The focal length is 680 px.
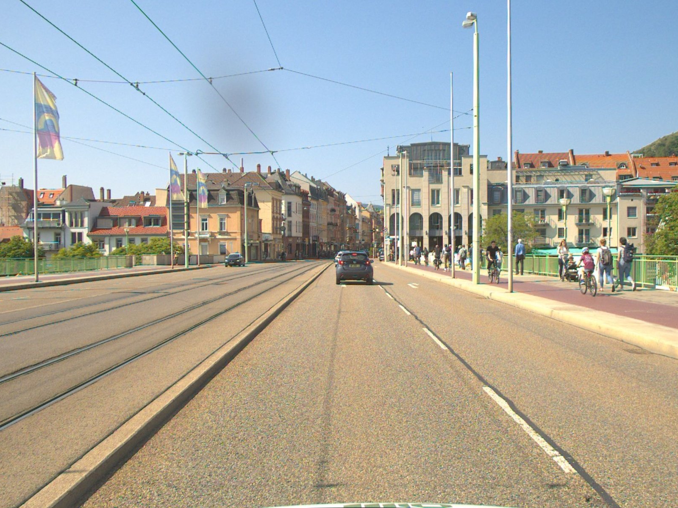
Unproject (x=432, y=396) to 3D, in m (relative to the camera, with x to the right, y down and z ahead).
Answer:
(0.97, 1.43, 7.16)

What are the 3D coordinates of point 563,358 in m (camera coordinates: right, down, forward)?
(3.26, 1.44, 9.84)

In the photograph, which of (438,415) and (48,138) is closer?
(438,415)

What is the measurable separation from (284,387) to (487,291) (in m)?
16.8

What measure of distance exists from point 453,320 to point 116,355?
7.97m

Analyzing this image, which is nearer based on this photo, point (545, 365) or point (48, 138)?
point (545, 365)

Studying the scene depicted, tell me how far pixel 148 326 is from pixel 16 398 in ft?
23.1

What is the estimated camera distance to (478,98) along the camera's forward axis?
93.2 feet

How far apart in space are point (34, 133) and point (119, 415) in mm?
32161

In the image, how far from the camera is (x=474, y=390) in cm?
758

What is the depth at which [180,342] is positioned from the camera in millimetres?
10866

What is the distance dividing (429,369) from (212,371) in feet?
9.02

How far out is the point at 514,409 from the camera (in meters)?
6.54

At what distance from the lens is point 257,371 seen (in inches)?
345

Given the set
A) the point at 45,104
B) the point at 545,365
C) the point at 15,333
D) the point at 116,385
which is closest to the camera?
the point at 116,385

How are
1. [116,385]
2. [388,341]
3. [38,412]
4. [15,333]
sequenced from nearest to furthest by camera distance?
1. [38,412]
2. [116,385]
3. [388,341]
4. [15,333]

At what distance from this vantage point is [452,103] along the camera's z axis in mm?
34396

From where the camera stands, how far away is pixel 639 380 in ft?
26.6

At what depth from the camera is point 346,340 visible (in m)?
11.7

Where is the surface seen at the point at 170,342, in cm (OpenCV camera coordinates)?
(-266, 134, 1089)

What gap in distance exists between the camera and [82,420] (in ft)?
19.2

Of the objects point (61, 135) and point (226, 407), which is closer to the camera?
point (226, 407)

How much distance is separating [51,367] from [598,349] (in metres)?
7.89
